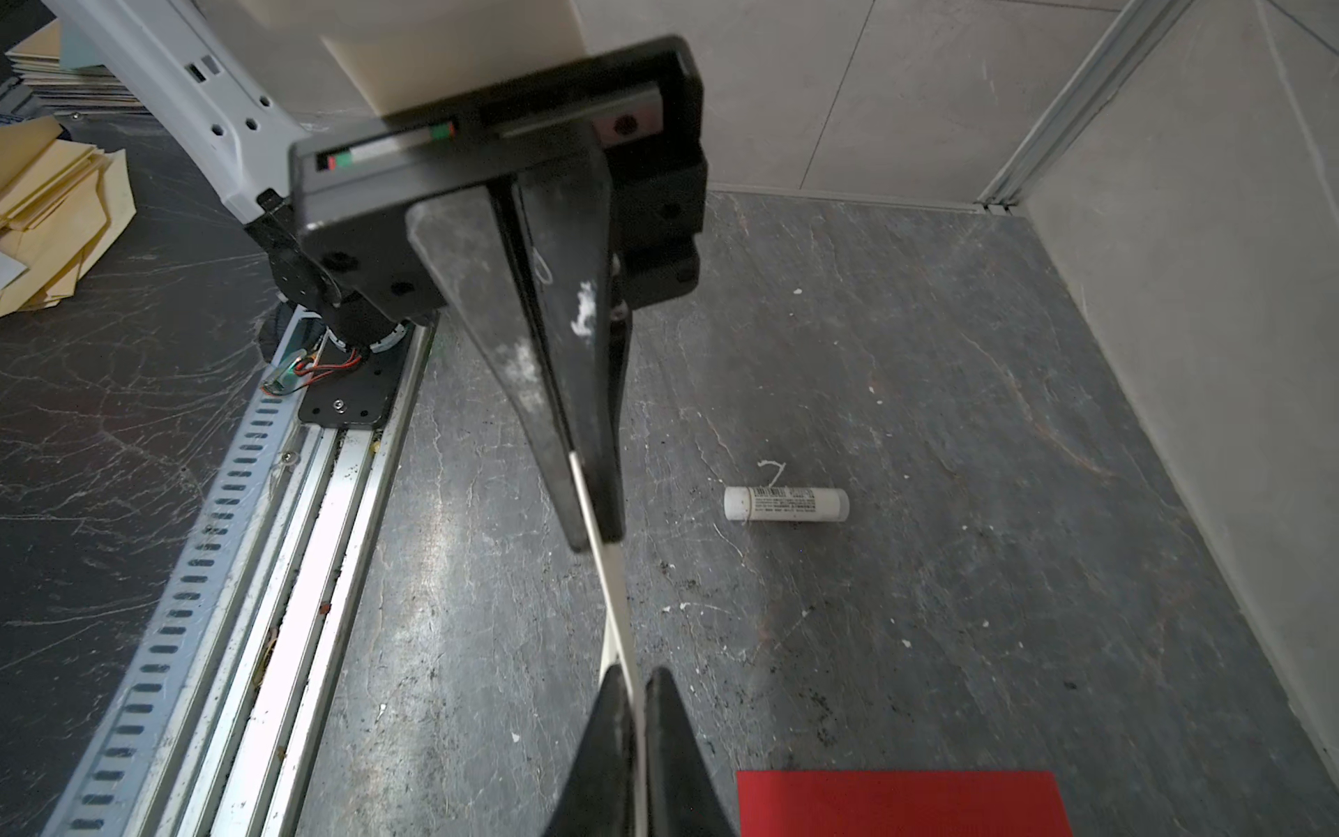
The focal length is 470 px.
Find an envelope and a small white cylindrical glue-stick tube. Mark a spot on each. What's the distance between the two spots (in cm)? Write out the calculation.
Envelope: at (898, 801), depth ≈ 30.8 cm
Small white cylindrical glue-stick tube: at (787, 504), depth ≈ 37.4 cm
Difference in the image plane ≈ 18.0 cm
Depth difference = 37.4 - 30.8 = 6.6 cm
Straight-line distance = sqrt(difference in the image plane^2 + depth difference^2) = sqrt(18.0^2 + 6.6^2) = 19.2 cm
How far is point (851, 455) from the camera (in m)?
0.426
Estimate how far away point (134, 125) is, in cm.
56.2
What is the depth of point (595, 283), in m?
0.106
